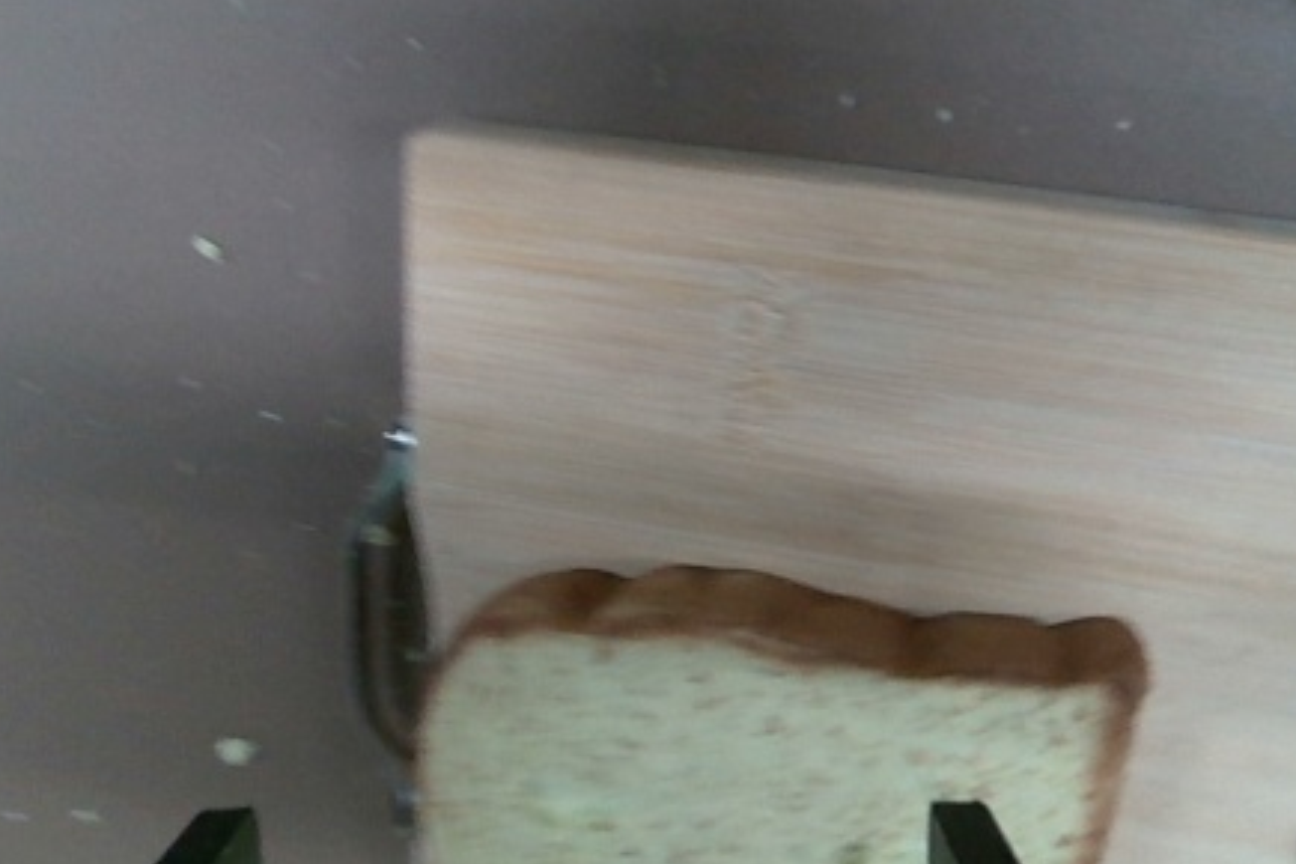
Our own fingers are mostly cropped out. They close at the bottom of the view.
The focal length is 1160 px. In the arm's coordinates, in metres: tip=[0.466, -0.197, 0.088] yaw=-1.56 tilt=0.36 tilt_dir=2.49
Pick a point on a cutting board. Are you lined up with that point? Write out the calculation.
Cutting board: pixel (910, 391)
Spot straight below the gripper: (707, 542)
Gap right in the image ≈ 0.038 m
Gap up in the image ≈ 0.037 m
Image right, in the arm's axes = (cos(yaw), sin(yaw)) = (cos(-1.56), sin(-1.56)) = (0.011, -1.000)
Image up, in the arm's axes = (-sin(yaw), cos(yaw)) = (1.000, 0.011)
Move = gap right * image right + gap up * image up = 0.038 * (0.011, -1.000) + 0.037 * (1.000, 0.011) = (0.037, -0.038) m
Goal = tip + move = (0.466, -0.197) + (0.037, -0.038) = (0.503, -0.235) m
Distance to move = sqrt(0.037^2 + (-0.038)^2) = 0.053 m
Lined up (within 0.02 m)? 0.053 >= 0.02, so no
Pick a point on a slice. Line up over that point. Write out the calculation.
Slice: pixel (683, 770)
Spot straight below the gripper: (707, 542)
Gap right in the image ≈ -0.001 m
Gap up in the image ≈ -0.045 m
Image right, in the arm's axes = (cos(yaw), sin(yaw)) = (cos(-1.56), sin(-1.56)) = (0.011, -1.000)
Image up, in the arm's axes = (-sin(yaw), cos(yaw)) = (1.000, 0.011)
Move = gap right * image right + gap up * image up = -0.001 * (0.011, -1.000) + (-0.045) * (1.000, 0.011) = (-0.045, 0.001) m
Goal = tip + move = (0.466, -0.197) + (-0.045, 0.001) = (0.421, -0.196) m
Distance to move = sqrt((-0.045)^2 + 0.001^2) = 0.045 m
Lined up to begin with (within 0.02 m)? 0.045 >= 0.02, so no
